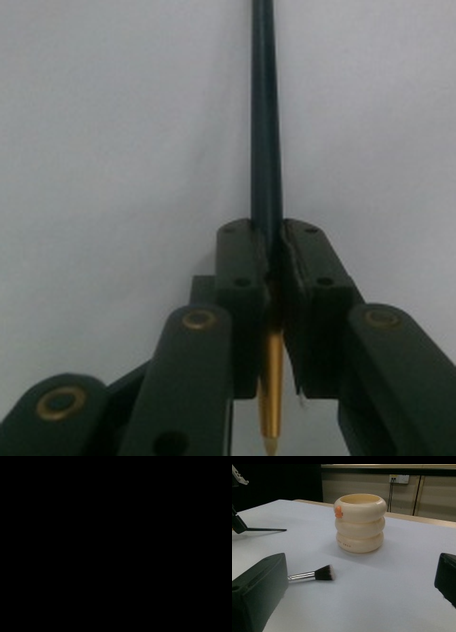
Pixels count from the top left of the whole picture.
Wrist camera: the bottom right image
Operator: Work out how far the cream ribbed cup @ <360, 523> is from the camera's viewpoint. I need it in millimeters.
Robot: Around 266 mm.
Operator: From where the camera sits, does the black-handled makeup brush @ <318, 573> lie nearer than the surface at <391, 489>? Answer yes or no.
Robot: Yes
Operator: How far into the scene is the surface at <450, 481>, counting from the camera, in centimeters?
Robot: That's 120.2 cm.
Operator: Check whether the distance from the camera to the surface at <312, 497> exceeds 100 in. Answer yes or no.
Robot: No
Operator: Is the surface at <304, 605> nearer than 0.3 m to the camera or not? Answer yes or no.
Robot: Yes
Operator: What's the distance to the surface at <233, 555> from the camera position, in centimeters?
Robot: The depth is 32.1 cm.
